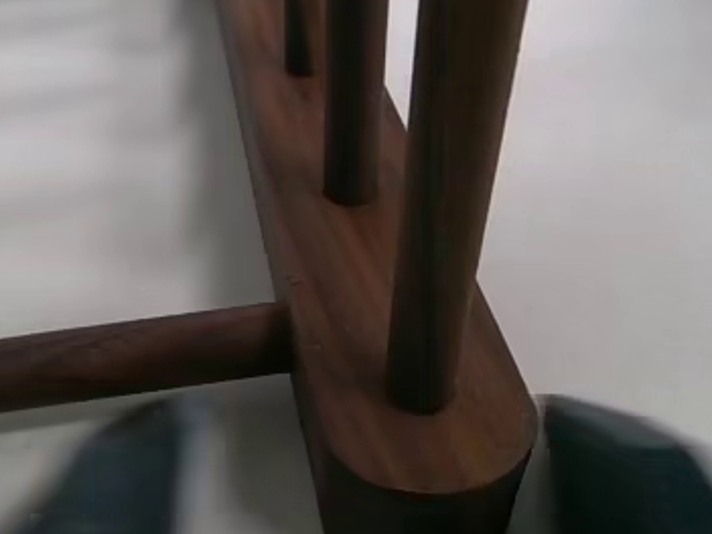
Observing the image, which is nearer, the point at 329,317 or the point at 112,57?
the point at 329,317

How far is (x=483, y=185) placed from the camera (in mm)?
77

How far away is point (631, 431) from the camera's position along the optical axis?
0.095 meters

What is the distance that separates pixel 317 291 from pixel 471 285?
0.083 feet

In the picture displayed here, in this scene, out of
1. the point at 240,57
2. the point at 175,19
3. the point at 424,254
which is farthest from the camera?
the point at 175,19

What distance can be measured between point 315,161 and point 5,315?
54 millimetres

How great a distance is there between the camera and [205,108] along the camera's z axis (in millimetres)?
172

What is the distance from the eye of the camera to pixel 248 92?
0.143m

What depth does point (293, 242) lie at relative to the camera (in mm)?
110

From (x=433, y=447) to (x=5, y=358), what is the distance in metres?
0.057

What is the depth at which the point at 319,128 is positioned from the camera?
0.132 m

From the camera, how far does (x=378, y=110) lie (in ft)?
0.371

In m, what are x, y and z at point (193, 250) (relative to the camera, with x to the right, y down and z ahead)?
(-0.028, -0.003, 0.136)

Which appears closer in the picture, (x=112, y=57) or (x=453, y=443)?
(x=453, y=443)

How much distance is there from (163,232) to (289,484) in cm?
5.8

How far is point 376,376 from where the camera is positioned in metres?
0.093

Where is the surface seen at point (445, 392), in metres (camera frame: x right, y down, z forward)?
(0.010, 0.014, 0.089)

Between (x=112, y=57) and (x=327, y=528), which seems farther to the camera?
(x=112, y=57)

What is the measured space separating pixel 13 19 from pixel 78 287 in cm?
11.0

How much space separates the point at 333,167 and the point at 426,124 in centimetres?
4.2

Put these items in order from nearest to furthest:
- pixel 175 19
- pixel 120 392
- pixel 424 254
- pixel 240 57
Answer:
1. pixel 424 254
2. pixel 120 392
3. pixel 240 57
4. pixel 175 19

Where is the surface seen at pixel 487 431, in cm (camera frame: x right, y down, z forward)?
(1.4, 1.8, 8.8)

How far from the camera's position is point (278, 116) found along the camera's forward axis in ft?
0.444
